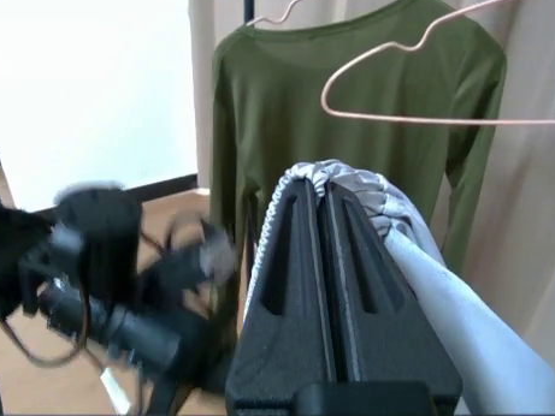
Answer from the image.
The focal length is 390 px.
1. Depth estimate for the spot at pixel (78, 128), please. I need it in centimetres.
176.8 centimetres.
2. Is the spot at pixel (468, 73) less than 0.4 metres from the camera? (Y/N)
N.
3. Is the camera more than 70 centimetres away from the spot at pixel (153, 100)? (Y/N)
Y.
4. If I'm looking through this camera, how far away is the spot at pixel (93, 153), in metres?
1.823 metres.
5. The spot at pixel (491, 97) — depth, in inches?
21.0 inches.
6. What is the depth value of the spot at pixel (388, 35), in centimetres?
55.4 centimetres.
